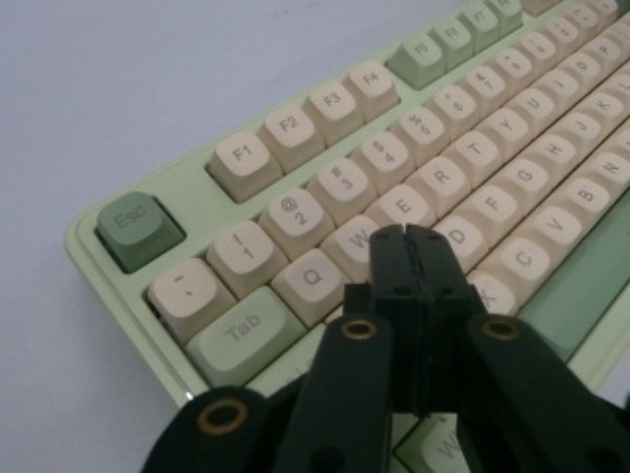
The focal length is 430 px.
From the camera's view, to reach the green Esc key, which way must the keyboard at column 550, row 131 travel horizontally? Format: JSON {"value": "left"}
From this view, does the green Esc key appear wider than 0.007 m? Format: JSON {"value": true}
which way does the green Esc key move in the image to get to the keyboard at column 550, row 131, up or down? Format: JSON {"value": "up"}
